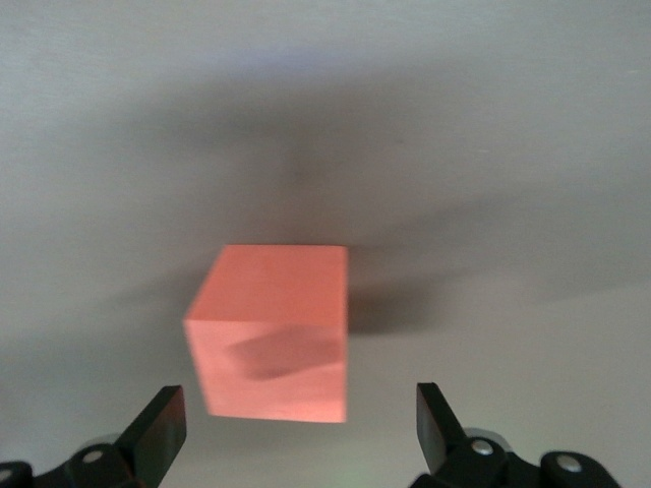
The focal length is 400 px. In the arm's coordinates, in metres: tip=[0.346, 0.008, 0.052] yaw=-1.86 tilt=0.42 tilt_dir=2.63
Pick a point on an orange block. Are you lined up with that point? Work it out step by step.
Orange block: pixel (273, 330)
Spot straight below the gripper: (303, 379)
Error right in the image ≈ -0.011 m
Error up in the image ≈ 0.027 m
Image right, in the arm's axes = (cos(yaw), sin(yaw)) = (cos(-1.86), sin(-1.86)) = (-0.285, -0.958)
Image up, in the arm's axes = (-sin(yaw), cos(yaw)) = (0.958, -0.285)
Move = error right × image right + error up × image up = -0.011 × (-0.285, -0.958) + 0.027 × (0.958, -0.285) = (0.029, 0.003) m
Target = tip + move = (0.346, 0.008) + (0.029, 0.003) = (0.375, 0.011) m
Distance to move = √(0.029² + 0.003²) = 0.029 m
Lined up (within 0.02 m)? 0.029 ≥ 0.02, so no
